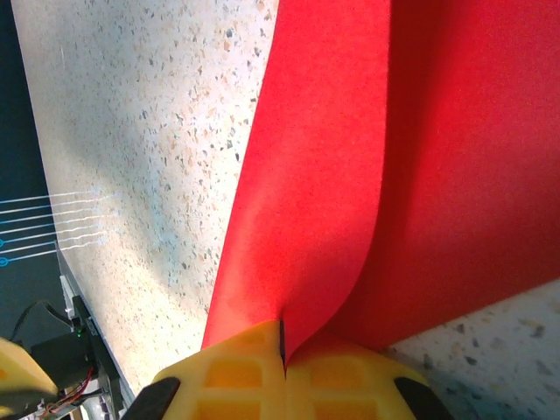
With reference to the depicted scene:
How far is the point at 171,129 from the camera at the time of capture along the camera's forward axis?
143mm

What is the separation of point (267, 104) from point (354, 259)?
43mm

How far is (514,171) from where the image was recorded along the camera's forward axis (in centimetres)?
4.8

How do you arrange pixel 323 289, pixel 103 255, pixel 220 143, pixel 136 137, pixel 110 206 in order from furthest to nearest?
pixel 103 255 → pixel 110 206 → pixel 136 137 → pixel 220 143 → pixel 323 289

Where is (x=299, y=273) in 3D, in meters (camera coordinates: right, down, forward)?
(0.004, 0.015, 0.084)

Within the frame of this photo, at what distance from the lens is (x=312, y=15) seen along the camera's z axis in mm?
70

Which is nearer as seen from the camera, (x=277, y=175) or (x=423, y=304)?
(x=423, y=304)

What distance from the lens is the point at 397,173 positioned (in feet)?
0.202

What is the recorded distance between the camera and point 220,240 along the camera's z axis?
125mm

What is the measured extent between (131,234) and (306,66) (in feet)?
0.606

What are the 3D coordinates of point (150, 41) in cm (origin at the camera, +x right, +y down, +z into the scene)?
(-5.4, -7.2, 14.2)

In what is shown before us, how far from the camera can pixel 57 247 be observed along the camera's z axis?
65.5 centimetres

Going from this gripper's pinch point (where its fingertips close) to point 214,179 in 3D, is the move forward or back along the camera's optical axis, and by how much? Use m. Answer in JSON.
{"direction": "forward", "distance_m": 0.028}

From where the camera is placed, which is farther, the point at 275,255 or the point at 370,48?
the point at 275,255

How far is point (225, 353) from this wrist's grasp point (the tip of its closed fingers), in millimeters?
25

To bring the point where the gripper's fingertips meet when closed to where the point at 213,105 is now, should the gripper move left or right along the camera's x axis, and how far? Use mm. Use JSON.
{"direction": "left", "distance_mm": 23}

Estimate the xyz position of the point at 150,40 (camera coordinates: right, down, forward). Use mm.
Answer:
(-55, -73, 142)

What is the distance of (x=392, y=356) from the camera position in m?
0.073

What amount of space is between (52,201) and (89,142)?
40.3cm

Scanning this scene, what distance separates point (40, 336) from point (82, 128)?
0.593 meters

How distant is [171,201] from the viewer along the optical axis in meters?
0.156

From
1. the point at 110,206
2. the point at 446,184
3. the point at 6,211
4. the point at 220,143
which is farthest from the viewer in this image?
the point at 6,211

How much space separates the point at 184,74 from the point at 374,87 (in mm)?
86

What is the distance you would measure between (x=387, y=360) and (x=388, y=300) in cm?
1.2

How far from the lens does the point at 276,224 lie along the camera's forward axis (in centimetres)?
8.7

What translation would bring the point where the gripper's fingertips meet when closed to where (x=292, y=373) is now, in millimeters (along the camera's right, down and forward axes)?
(1, -5, -29)

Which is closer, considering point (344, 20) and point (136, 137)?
point (344, 20)
